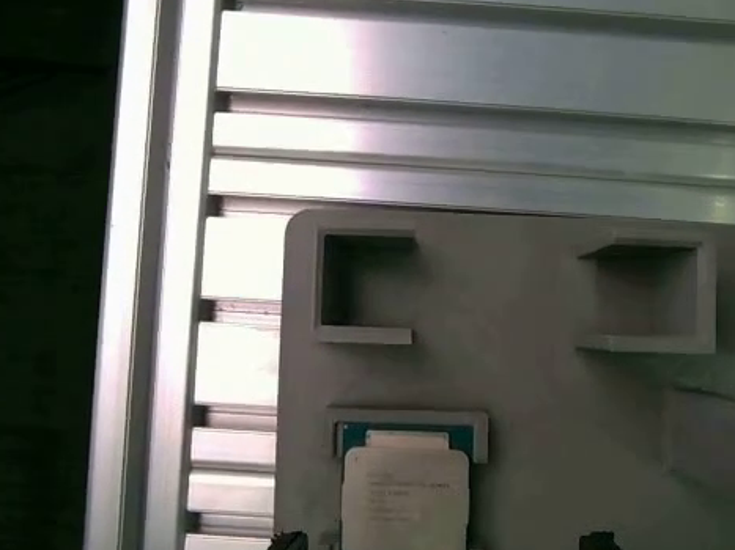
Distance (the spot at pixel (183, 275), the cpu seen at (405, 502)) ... 117 millimetres
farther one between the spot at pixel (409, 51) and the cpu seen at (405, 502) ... The spot at pixel (409, 51)
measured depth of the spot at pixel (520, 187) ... 236 millimetres
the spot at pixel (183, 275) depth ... 240 millimetres
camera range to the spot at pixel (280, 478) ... 226 millimetres
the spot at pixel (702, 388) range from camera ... 221 millimetres
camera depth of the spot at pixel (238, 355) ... 237 millimetres
